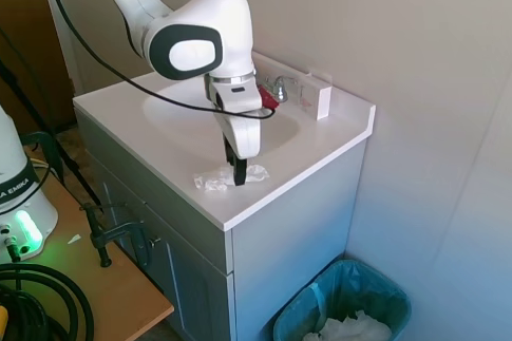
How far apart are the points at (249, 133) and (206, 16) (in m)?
0.190
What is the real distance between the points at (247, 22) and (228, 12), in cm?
3.8
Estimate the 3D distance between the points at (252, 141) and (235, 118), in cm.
4.8
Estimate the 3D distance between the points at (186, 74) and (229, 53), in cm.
8.0
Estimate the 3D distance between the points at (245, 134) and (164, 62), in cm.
16.6
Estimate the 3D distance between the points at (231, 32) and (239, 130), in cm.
15.2
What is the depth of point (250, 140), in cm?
67.6
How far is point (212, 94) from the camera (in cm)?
69.0
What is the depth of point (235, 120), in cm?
66.0
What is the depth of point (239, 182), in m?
0.780
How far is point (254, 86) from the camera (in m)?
0.691
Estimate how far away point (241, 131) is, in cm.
66.5
